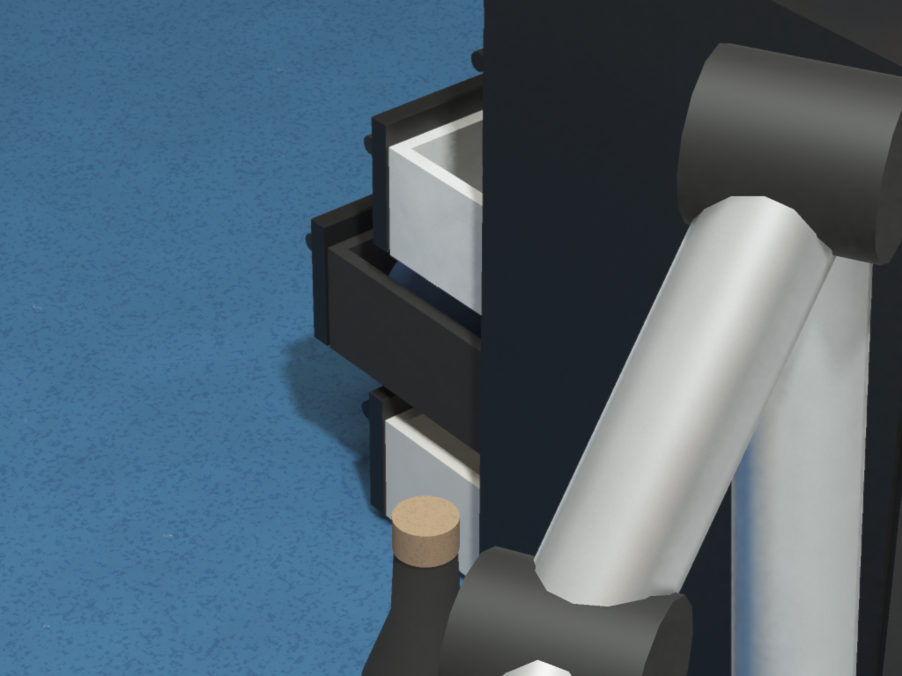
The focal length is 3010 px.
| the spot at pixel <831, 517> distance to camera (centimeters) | 101 |
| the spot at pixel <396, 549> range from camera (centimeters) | 133 |
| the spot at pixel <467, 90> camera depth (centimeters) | 159 |
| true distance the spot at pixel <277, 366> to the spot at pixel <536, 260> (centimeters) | 40 |
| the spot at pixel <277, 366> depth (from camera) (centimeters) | 184 |
